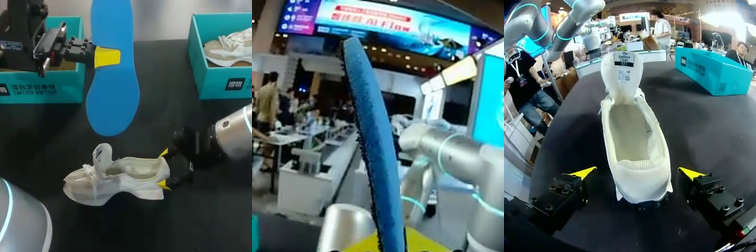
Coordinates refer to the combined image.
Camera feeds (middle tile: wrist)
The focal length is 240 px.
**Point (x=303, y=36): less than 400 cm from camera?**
no

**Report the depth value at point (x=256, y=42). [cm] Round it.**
~575 cm

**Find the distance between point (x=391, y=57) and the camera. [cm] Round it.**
~610 cm

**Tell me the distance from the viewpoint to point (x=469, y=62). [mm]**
~5250 mm

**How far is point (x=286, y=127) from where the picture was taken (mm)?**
~4200 mm

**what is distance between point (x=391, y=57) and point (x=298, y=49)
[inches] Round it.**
~101 in

